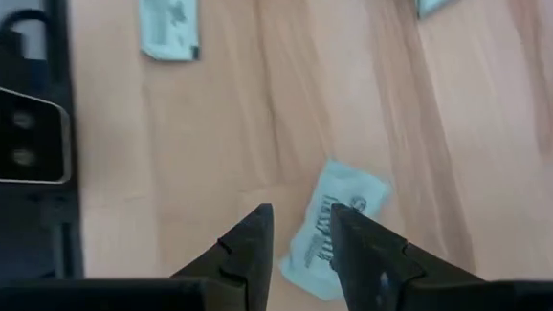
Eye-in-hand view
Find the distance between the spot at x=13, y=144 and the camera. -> 13.4 cm
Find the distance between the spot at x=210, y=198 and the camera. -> 15.2 cm
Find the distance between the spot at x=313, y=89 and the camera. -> 14.9 cm
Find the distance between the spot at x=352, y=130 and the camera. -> 14.3 cm
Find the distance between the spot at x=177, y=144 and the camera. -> 15.9 cm
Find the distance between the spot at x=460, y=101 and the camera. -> 13.6 cm
